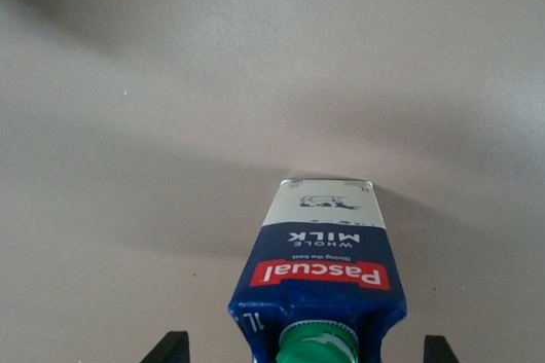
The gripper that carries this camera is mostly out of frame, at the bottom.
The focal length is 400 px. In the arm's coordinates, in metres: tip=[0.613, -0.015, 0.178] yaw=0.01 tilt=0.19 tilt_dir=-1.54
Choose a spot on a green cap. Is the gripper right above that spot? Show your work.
Green cap: at (319, 351)
Going straight down, the gripper lands at: (307, 356)
Error right in the picture ≈ 0.006 m
Error up in the picture ≈ 0.021 m
Picture right, in the arm's axes = (cos(yaw), sin(yaw)) = (cos(0.01), sin(0.01)) = (1.000, 0.010)
Picture up, in the arm's axes = (-sin(yaw), cos(yaw)) = (-0.010, 1.000)
Move = error right × picture right + error up × picture up = 0.006 × (1.000, 0.010) + 0.021 × (-0.010, 1.000) = (0.006, 0.021) m
New position = tip + move = (0.613, -0.015) + (0.006, 0.021) = (0.619, 0.006) m
Length of the move = √(0.006² + 0.021²) = 0.022 m
Lined up (within 0.02 m)? 0.022 ≥ 0.02, so no
